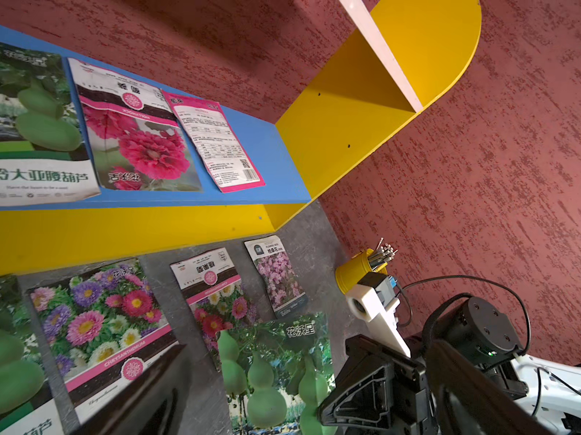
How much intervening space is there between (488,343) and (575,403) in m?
0.19

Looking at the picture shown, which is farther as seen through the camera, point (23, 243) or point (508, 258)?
point (508, 258)

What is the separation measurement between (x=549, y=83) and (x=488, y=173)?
0.22 meters

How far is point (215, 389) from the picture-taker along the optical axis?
1.200ft

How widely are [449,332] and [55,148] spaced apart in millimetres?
443

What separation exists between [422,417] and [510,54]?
0.78 meters

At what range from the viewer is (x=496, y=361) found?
240 millimetres

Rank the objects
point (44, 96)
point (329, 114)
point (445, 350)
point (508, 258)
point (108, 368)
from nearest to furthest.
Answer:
point (445, 350) → point (44, 96) → point (108, 368) → point (329, 114) → point (508, 258)

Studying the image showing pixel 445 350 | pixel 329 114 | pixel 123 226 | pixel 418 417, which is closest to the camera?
pixel 445 350

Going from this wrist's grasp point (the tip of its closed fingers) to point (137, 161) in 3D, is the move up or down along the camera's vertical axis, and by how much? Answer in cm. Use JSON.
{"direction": "up", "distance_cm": 11.0}

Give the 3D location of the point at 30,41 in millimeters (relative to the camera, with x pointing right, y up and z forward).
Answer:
(-275, 176, 281)

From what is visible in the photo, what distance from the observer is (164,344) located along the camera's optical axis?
0.35 metres

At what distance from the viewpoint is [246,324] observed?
1.467 feet

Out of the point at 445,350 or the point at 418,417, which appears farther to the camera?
the point at 418,417

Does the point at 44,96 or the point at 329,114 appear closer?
the point at 44,96

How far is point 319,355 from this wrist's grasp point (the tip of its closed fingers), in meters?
0.17

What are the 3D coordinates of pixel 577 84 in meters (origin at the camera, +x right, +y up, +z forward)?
(0.643, 0.281, 0.498)

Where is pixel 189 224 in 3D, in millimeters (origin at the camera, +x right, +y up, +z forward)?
(-182, -11, 464)

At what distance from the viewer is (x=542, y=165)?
54.3 centimetres

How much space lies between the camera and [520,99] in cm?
55.8

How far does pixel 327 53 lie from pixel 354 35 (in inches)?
9.46

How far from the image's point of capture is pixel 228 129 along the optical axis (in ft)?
1.46

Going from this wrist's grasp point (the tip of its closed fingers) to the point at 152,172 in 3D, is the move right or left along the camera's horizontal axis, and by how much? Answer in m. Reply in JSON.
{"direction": "left", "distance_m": 0.166}

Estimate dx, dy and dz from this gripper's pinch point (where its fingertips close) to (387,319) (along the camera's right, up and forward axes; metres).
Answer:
(0.100, -0.055, 0.167)

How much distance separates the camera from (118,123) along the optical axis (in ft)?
0.99

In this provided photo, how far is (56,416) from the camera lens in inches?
10.33

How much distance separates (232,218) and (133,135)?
0.841 feet
